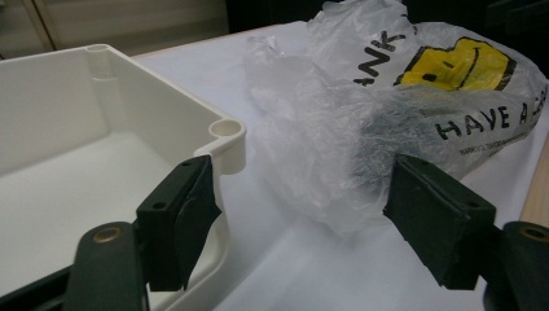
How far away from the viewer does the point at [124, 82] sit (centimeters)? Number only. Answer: 23.8
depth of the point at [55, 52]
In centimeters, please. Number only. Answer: 22.2
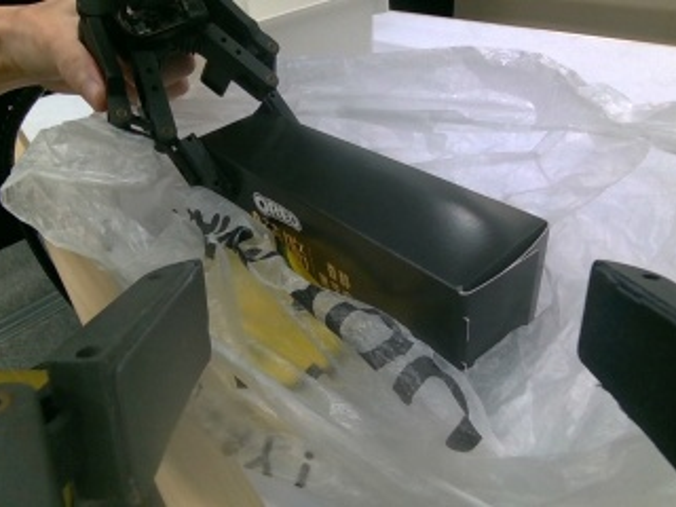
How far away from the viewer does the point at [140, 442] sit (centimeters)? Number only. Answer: 6.5
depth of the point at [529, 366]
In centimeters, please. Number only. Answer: 18.8
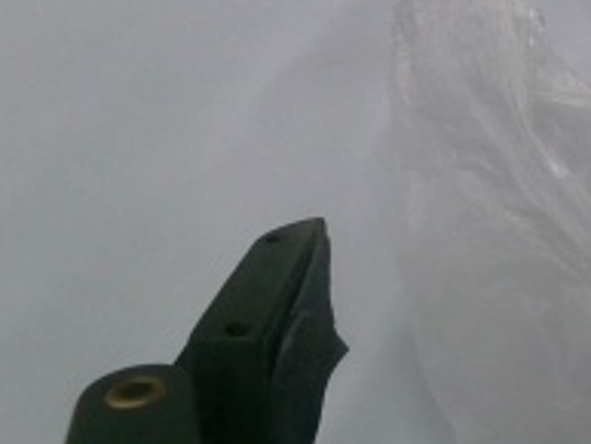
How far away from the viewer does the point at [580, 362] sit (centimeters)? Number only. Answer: 16.8
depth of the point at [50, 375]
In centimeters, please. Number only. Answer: 17.8
